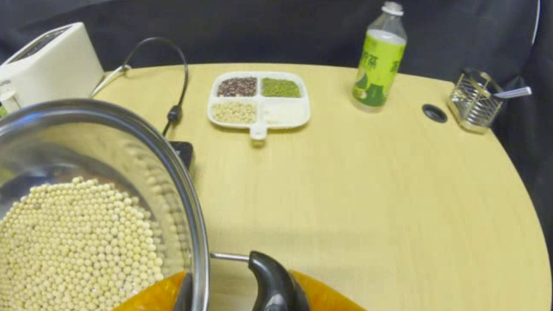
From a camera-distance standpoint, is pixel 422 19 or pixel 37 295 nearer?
pixel 37 295

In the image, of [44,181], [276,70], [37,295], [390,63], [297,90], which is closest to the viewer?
[37,295]

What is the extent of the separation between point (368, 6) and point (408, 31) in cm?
13.7

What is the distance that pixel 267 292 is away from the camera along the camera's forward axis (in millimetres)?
107

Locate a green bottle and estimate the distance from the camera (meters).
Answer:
(379,58), 0.380 meters

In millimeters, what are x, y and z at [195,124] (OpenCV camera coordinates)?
(-123, -55, 410)

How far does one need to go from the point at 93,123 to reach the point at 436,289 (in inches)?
15.70

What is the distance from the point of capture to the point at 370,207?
33.0 centimetres

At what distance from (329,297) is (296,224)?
0.201 meters

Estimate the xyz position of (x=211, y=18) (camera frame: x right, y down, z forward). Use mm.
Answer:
(-130, -347, 529)

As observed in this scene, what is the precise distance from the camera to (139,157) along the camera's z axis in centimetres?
17.5

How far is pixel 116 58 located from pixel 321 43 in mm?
497

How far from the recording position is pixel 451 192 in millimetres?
353

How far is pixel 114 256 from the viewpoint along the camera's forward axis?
0.161m

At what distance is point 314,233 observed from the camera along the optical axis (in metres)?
0.301

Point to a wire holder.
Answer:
[473, 101]

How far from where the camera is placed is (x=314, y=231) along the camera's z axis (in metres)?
0.302

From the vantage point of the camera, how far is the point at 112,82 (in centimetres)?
47.9
